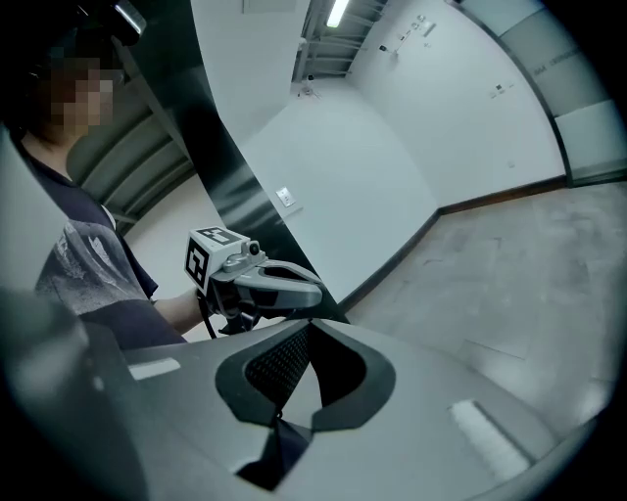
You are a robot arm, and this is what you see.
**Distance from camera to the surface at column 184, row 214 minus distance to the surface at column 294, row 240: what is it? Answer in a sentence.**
How much farther the surface at column 184, row 214 is than the surface at column 294, row 240 from the camera: 0.45 m.

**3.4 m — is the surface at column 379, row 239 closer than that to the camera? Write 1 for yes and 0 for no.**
1

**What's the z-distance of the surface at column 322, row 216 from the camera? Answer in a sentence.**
In this image, the depth of the surface at column 322, row 216 is roughly 1.61 m.

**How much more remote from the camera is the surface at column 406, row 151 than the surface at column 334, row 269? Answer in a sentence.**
Compared with the surface at column 334, row 269, the surface at column 406, row 151 is farther from the lens by 0.39 m.

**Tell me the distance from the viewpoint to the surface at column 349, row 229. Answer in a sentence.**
In camera coordinates, the surface at column 349, row 229 has a depth of 1.69 m.

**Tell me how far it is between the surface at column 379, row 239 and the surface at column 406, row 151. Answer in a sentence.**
distance from the surface at column 379, row 239 to the surface at column 406, row 151 is roughly 1.72 m

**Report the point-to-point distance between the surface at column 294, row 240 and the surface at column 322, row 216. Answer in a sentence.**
Measured point to point, the surface at column 294, row 240 and the surface at column 322, row 216 are 0.55 m apart.

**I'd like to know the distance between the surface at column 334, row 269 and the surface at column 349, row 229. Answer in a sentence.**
The distance from the surface at column 334, row 269 to the surface at column 349, row 229 is 0.50 m.

